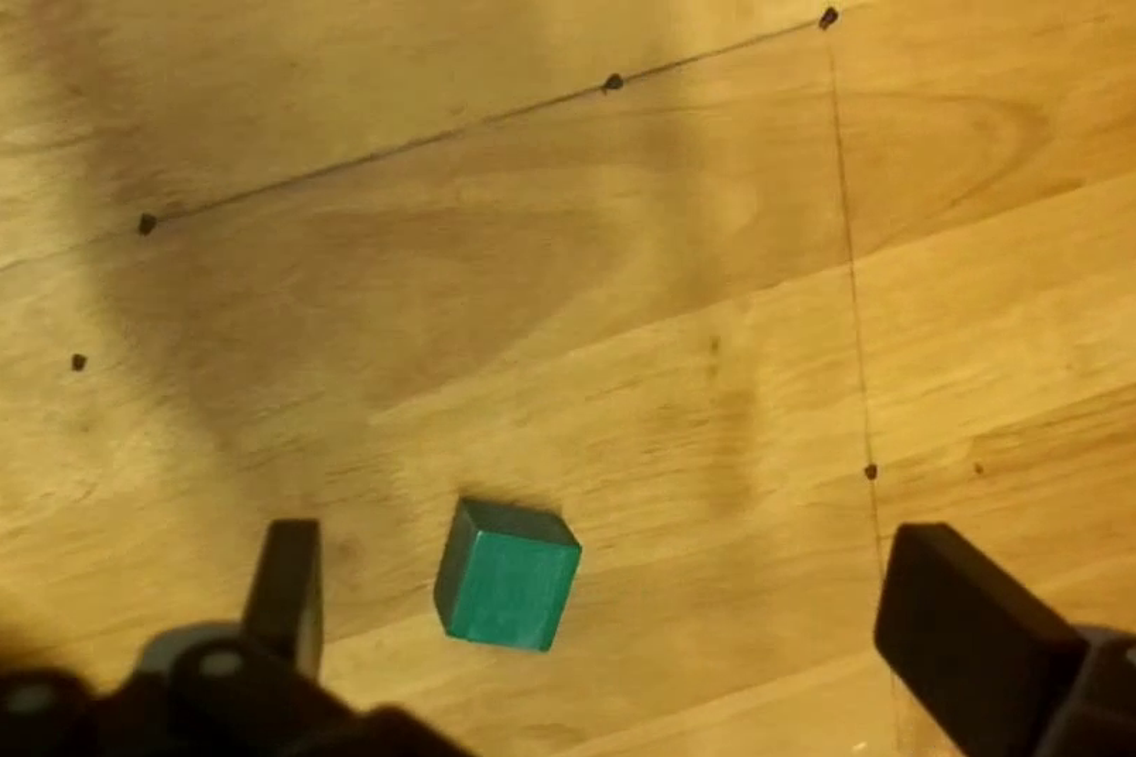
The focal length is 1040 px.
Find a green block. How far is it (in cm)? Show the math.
Pixel: (513, 582)
Edge pixels: (491, 644), (523, 504)
Apparent size = sqrt((523 - 491)^2 + (644 - 504)^2) = 144 px
Physical size ≈ 4.9 cm
Depth = focal length * physical size / apparent size = 1040 * 4.9 / 144 = 35.4 cm
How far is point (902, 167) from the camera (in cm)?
33.7
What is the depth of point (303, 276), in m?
0.323
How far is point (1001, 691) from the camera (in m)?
0.131
